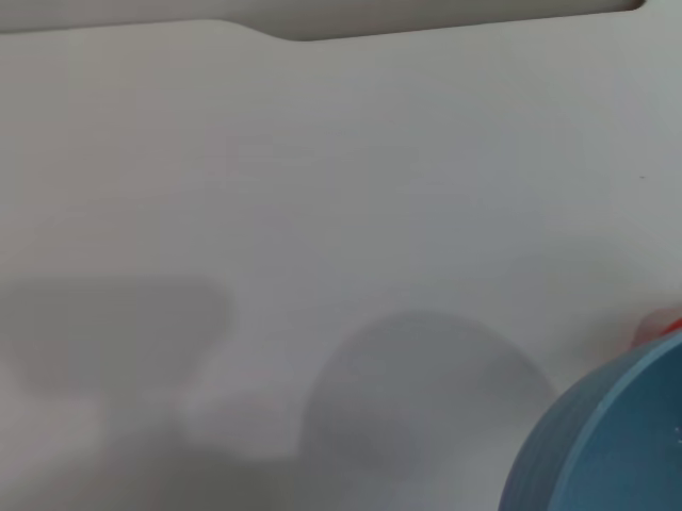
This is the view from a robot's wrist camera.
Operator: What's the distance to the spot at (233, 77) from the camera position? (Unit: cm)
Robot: approximately 38.0 centimeters
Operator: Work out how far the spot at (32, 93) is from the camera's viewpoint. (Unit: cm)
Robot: approximately 34.8 centimeters
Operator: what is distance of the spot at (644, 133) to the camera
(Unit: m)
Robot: approximately 0.453 meters
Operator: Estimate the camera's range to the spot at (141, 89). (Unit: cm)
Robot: approximately 36.3 centimeters
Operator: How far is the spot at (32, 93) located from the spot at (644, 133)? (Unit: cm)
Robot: approximately 38.8 centimeters
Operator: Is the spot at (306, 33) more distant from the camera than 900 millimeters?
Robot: no
